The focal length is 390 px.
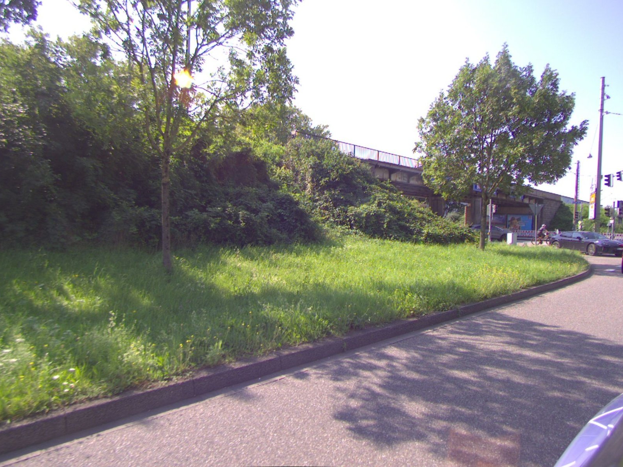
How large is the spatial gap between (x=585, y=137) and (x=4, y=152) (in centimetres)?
1881

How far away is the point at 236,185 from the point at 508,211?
6026 cm

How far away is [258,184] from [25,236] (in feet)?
29.2

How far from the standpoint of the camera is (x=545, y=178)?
16004 millimetres

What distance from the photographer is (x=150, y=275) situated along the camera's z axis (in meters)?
7.15

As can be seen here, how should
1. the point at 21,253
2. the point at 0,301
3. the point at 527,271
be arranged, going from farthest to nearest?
the point at 527,271
the point at 21,253
the point at 0,301

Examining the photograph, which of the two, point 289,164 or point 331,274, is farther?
point 289,164

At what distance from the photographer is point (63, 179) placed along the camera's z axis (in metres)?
10.2

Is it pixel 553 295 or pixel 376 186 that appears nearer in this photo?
pixel 553 295

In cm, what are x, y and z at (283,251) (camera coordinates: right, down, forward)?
(-81, 52, 1120)

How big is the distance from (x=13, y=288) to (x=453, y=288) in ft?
23.7

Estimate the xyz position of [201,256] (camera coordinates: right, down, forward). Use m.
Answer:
(-2.71, 0.54, 9.35)

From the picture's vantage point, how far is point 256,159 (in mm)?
16106

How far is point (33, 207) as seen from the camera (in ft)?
28.2

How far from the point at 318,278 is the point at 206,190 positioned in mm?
6340

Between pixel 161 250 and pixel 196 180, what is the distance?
348cm

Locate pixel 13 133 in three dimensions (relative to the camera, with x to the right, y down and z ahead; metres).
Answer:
(-7.09, -2.29, 8.82)

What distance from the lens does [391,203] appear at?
62.8 ft

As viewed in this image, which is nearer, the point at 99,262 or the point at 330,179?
the point at 99,262

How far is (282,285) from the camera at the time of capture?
7.66m

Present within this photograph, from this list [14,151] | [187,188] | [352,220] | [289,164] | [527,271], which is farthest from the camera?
[289,164]

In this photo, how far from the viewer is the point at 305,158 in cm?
2023

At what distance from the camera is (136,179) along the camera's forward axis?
42.2 feet
